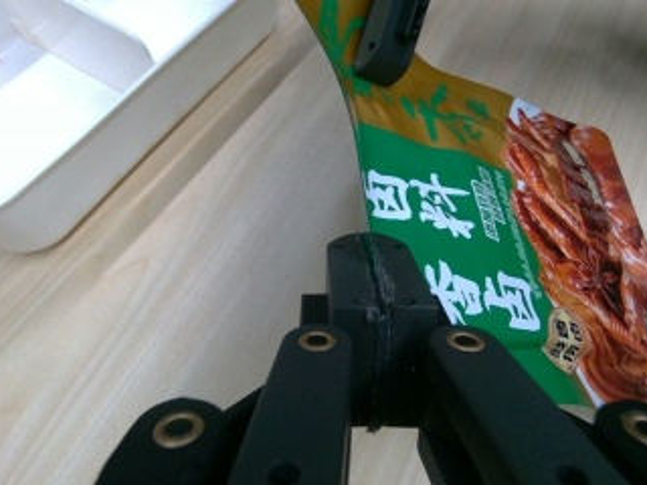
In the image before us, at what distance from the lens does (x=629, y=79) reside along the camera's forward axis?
27.6cm

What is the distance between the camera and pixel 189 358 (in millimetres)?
198

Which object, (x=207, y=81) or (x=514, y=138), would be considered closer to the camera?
(x=514, y=138)

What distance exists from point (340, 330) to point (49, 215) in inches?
6.98

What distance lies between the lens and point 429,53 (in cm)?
28.4

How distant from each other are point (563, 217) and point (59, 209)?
0.230 m

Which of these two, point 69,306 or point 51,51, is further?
point 51,51

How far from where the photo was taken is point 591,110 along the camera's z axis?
26.5cm

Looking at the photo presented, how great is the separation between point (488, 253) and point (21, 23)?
294 millimetres

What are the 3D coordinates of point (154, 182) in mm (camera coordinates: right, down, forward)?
(-91, -32, 238)

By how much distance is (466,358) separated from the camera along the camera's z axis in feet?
0.225

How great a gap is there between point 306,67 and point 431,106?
114mm

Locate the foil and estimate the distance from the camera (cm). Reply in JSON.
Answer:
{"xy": [461, 217], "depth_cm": 16.4}

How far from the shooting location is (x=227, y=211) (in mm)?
231

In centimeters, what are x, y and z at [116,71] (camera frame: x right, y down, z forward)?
(-11.6, -9.6, 24.5)

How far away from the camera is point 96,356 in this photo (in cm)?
19.7

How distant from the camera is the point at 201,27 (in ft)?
0.715
